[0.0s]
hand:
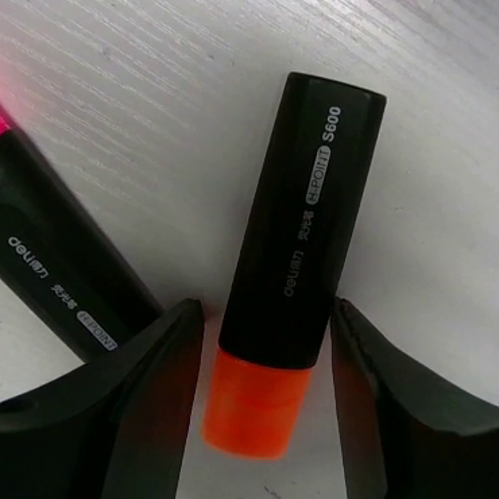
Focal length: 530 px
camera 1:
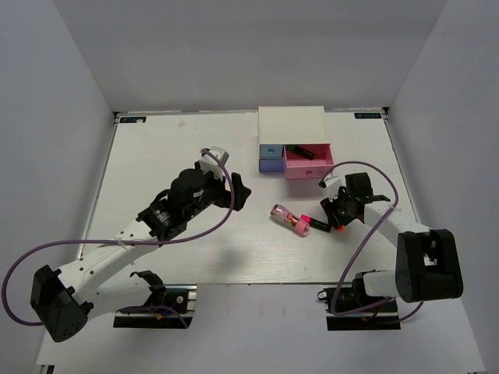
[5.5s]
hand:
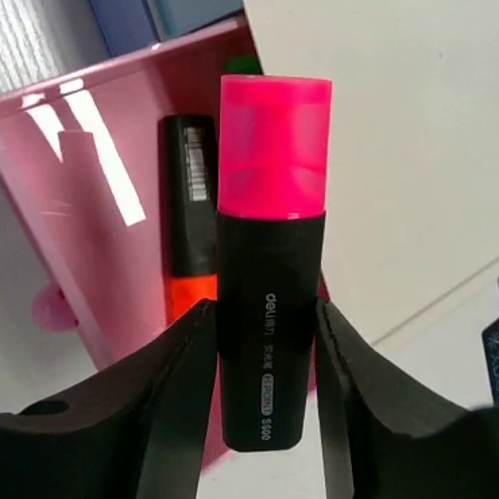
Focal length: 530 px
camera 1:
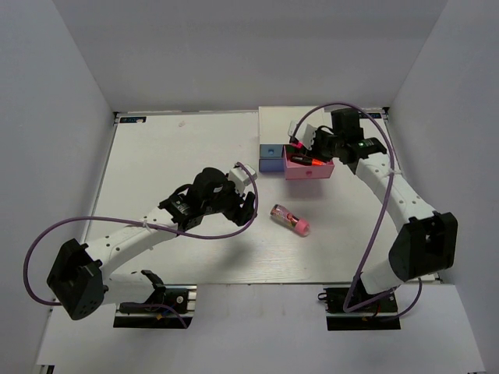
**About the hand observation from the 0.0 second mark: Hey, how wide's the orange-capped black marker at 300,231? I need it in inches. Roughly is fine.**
1 inch.

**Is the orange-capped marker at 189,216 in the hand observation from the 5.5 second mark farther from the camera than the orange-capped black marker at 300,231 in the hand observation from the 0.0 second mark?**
Yes.

